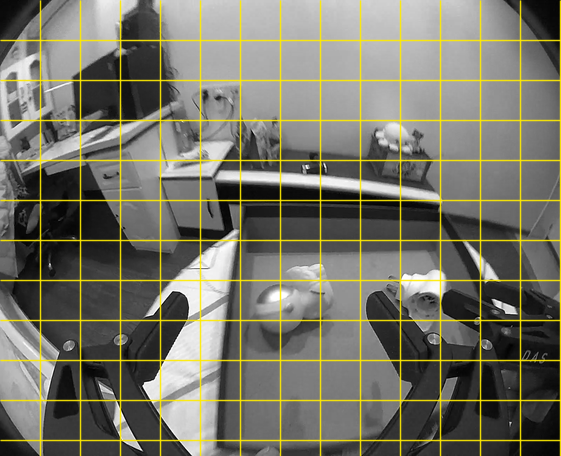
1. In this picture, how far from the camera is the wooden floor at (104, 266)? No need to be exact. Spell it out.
One thousand fifty-four millimetres
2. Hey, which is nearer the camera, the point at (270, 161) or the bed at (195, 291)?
The bed at (195, 291)
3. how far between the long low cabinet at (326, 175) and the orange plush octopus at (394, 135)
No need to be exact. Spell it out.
Four hundred twenty-two millimetres
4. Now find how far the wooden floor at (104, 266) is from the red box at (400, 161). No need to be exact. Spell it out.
One thousand eight hundred forty-one millimetres
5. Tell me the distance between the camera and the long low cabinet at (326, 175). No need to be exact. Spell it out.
Nine hundred ninety-two millimetres
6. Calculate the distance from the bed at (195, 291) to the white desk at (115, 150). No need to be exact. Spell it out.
Eight hundred forty-four millimetres
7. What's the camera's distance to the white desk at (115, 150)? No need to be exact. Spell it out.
Six hundred eighty millimetres
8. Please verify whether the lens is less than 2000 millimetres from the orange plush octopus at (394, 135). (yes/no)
Yes
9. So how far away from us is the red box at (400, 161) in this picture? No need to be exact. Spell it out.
Nine hundred forty-eight millimetres
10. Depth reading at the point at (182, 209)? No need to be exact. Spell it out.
One thousand ninety-nine millimetres
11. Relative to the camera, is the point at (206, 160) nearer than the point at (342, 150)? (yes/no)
Yes
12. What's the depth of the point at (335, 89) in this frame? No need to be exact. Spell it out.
Nine hundred twenty-nine millimetres
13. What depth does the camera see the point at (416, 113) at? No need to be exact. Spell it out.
Nine hundred twenty millimetres
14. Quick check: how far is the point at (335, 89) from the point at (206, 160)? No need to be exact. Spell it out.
Seven hundred seventy-three millimetres
